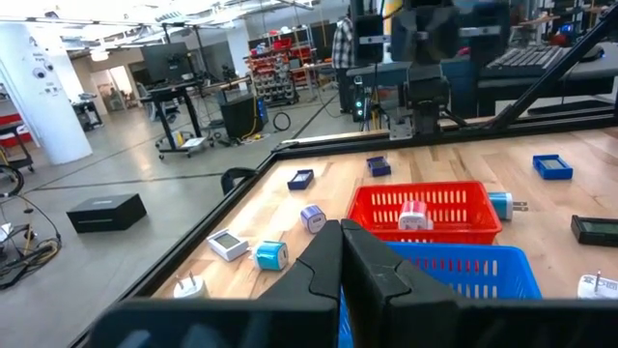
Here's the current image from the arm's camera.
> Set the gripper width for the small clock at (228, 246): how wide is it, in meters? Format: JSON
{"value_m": 0.034}
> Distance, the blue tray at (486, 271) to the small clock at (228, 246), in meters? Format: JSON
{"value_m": 0.311}
